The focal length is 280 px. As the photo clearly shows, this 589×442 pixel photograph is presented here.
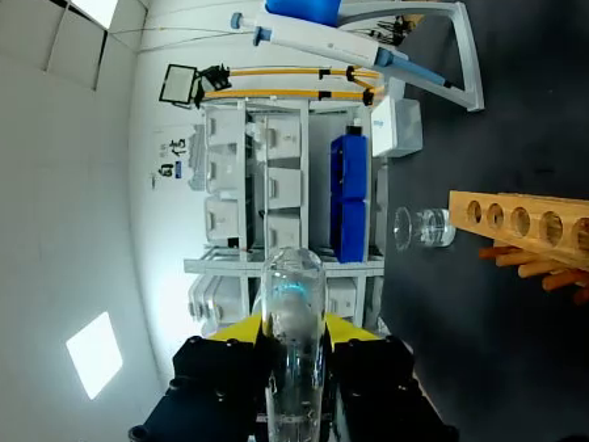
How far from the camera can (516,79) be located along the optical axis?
197mm

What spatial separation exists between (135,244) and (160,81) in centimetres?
161.9

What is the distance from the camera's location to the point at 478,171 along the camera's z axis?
11.90 inches

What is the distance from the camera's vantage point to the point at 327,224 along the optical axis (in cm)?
238.8

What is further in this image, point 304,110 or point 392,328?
point 304,110

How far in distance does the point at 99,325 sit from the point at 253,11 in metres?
3.173

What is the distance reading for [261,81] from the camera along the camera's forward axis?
7.030 feet

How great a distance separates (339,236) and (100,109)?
2261mm

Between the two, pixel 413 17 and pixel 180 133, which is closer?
pixel 413 17

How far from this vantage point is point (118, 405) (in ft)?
5.902

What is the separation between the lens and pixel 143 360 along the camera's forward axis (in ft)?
7.991

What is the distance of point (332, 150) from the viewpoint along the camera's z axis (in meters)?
2.215

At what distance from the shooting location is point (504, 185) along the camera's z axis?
250 millimetres

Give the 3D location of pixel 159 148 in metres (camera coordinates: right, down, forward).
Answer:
(-1.258, -0.665, 2.298)

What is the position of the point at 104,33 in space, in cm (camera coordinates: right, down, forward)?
(-164.8, -160.2, 153.8)

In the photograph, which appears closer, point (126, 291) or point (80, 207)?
point (80, 207)

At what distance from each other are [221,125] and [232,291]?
1.213 m

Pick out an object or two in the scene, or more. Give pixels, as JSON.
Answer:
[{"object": "tube", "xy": [293, 282]}, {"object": "glass beaker", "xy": [428, 227]}]
